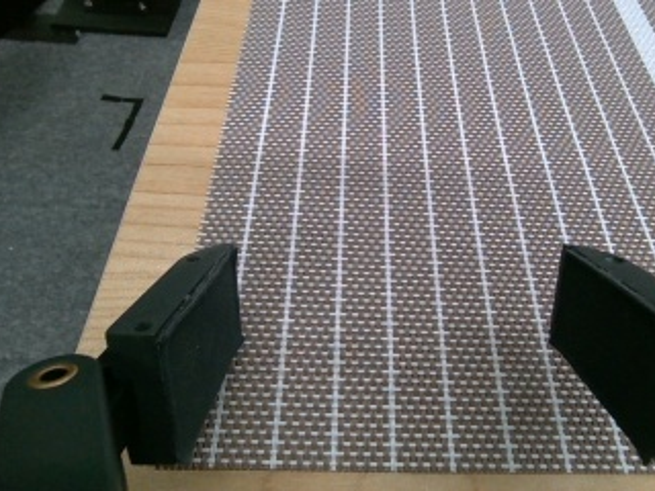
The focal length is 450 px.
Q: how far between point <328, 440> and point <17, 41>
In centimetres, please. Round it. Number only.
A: 161
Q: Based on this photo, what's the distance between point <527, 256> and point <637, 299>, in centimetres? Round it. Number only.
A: 5
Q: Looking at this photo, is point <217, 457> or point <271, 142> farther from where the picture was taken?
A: point <271, 142>
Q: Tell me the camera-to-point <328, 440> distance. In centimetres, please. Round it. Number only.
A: 10
